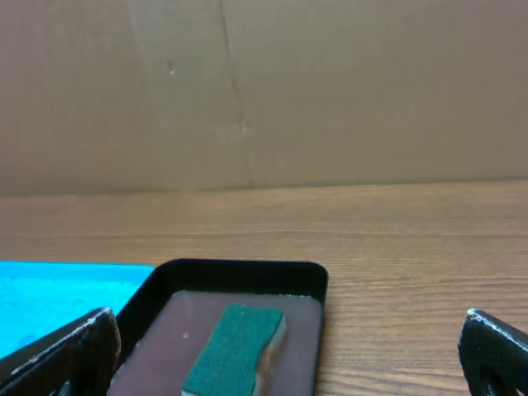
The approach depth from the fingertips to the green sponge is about 12.5 cm.
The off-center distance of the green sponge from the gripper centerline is 4.3 cm to the left.
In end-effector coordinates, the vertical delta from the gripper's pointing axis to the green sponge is 16.0 cm down.
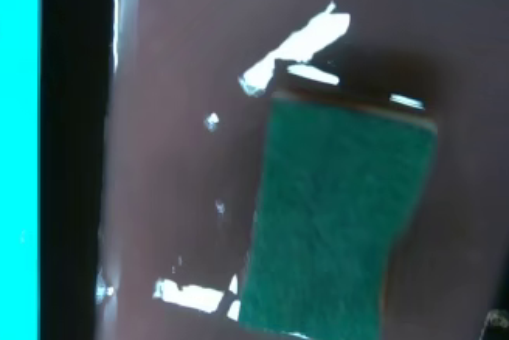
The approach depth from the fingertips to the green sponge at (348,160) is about 8.6 cm.
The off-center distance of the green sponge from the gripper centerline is 3.9 cm to the right.
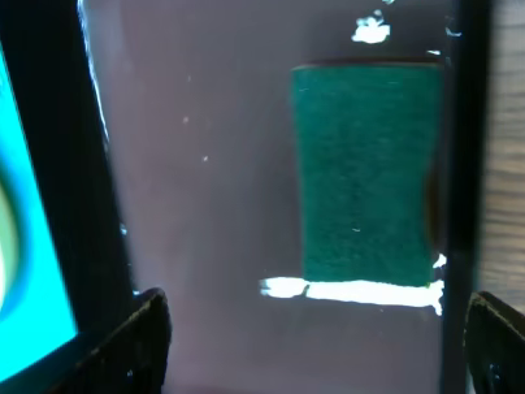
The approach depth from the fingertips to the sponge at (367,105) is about 7.8 cm.
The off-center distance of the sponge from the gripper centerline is 1.9 cm to the right.
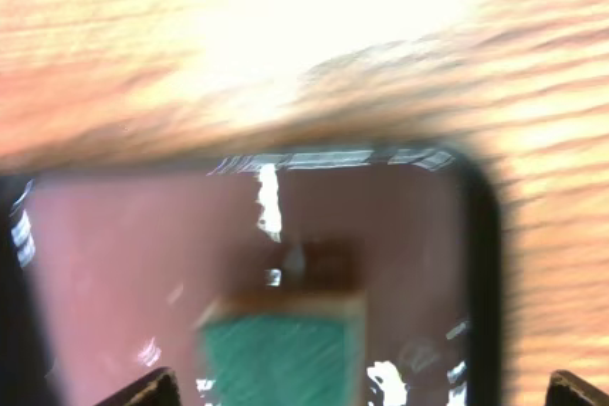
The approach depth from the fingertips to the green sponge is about 6.0 cm.
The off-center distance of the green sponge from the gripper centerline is 2.9 cm to the left.
